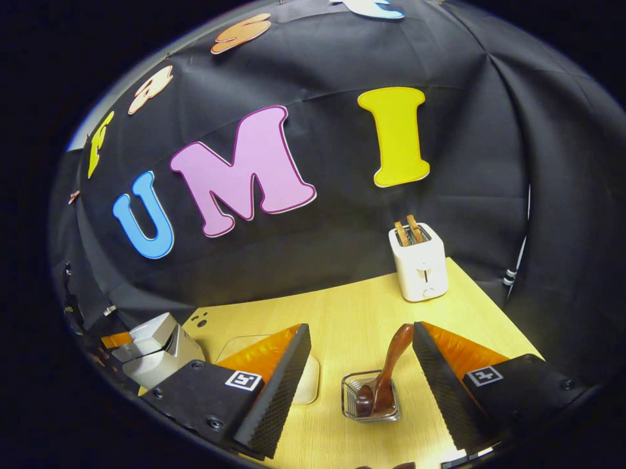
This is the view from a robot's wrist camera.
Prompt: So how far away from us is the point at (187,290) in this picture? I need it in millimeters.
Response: 694 millimeters

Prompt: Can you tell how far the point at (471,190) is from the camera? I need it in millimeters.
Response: 431 millimeters

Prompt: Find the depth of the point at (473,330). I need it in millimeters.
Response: 266 millimeters

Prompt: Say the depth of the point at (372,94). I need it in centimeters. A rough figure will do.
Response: 36 centimeters

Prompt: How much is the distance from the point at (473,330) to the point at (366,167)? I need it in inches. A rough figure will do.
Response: 19 inches

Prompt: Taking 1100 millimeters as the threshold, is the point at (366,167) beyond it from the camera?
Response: no

